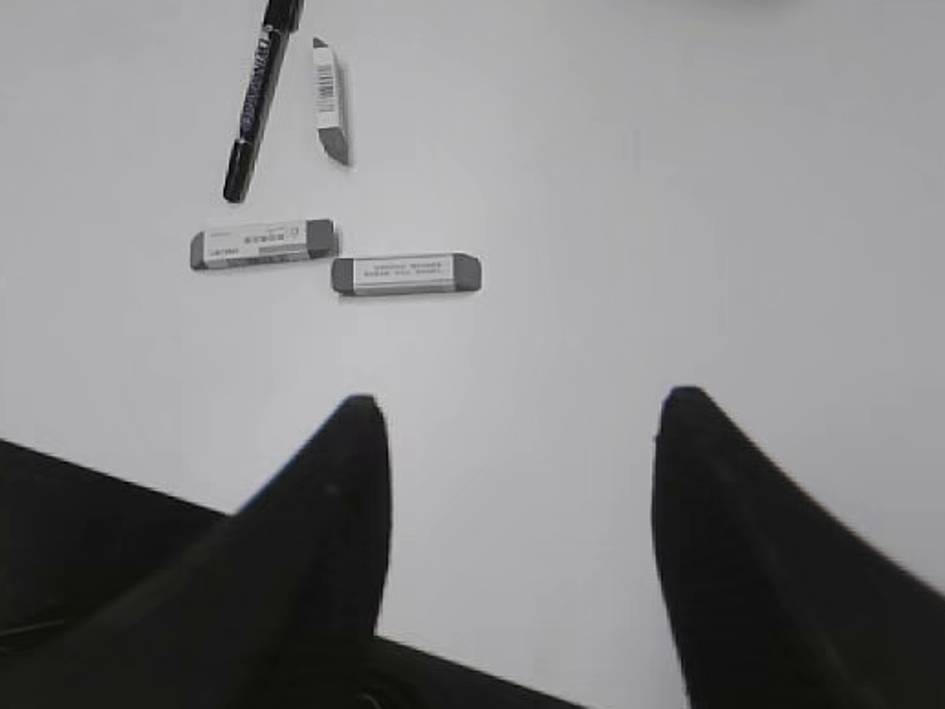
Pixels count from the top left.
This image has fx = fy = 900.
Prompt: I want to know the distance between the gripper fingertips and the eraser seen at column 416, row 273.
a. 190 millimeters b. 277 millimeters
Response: b.

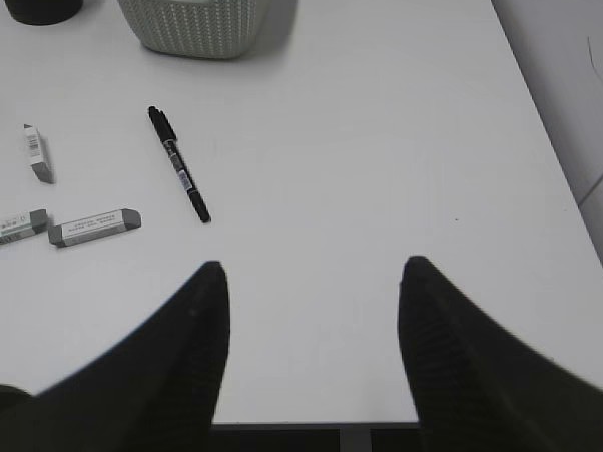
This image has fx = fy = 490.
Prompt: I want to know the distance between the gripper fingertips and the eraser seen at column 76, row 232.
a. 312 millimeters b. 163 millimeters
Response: a.

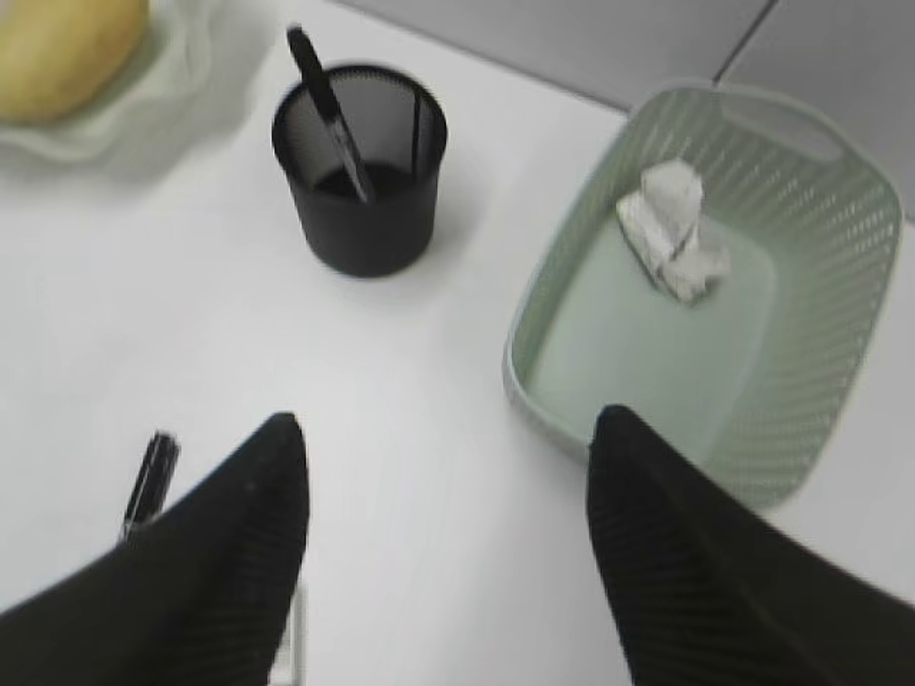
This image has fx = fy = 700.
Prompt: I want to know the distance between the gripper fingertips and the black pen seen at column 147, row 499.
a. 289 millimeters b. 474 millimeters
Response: a.

